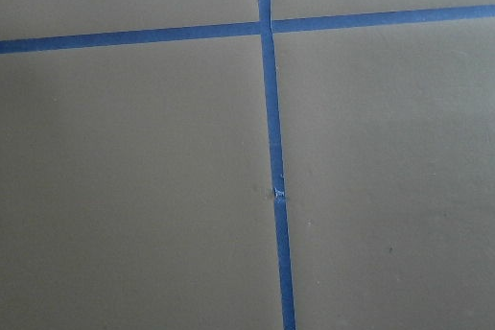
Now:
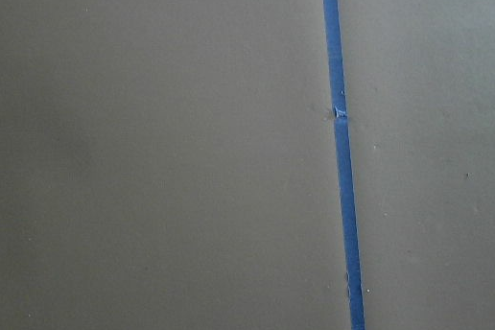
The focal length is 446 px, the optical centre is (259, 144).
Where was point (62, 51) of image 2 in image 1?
[33, 135]
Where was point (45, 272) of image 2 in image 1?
out of view
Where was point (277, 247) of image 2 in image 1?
[222, 310]
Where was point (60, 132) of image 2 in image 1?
[30, 207]
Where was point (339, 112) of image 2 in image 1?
[278, 192]
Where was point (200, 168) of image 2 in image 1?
[155, 240]
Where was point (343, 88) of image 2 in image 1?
[282, 172]
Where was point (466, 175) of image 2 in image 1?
[390, 249]
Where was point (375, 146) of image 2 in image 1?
[310, 222]
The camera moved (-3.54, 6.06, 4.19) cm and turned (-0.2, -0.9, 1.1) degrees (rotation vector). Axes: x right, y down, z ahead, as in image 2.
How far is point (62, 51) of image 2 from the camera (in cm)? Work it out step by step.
Same point in image 1: (33, 135)
Lens distortion: small
Without the rotation = (33, 135) rotated by (0.2, 0.9, -1.1) degrees = (42, 138)
Shift in y = 138 - 51 = 87 px
Pixels from centre = 138 - 144 = -6 px
Depth = (focal length * move down - pixels from centre * move ahead) / shift = (446 * 6.06 - (-6) * 4.19) / 87 = (2702.76 - (-25.14)) / 87 = 2727.9 / 87 = 31.4 cm
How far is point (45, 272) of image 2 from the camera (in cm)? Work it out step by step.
Same point in image 1: out of view, so can't triangulate
Estimated depth ~ 32.5 cm
